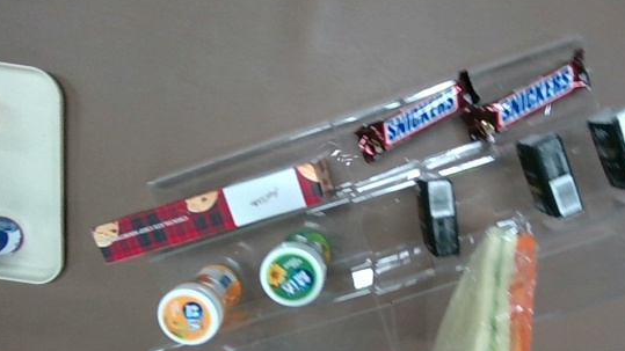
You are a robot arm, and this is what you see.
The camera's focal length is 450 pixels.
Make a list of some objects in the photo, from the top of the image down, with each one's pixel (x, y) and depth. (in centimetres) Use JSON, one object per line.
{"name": "Snickers chocolate bar", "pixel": [484, 123], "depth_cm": 48.4}
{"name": "Snickers chocolate bar", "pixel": [375, 139], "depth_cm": 49.0}
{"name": "small black box", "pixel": [543, 158], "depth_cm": 39.0}
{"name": "red plaid cookie box", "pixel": [244, 203], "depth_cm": 43.8}
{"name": "small black box", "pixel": [438, 222], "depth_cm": 40.4}

